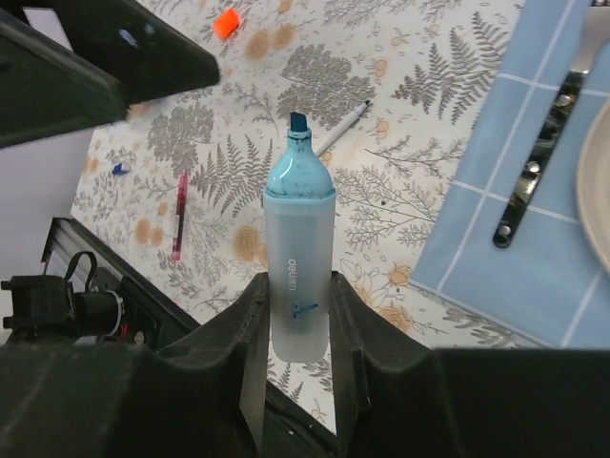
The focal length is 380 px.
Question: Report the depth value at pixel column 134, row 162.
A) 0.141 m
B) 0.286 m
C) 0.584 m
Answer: C) 0.584 m

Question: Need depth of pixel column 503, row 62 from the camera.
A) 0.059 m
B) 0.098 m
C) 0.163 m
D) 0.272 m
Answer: D) 0.272 m

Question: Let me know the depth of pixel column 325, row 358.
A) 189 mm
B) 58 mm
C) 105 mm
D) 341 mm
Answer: D) 341 mm

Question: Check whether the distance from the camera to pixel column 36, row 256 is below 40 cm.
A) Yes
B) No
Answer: B) No

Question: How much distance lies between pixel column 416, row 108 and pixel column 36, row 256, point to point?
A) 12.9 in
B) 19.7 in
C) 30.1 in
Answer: C) 30.1 in

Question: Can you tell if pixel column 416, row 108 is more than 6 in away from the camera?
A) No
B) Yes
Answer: B) Yes

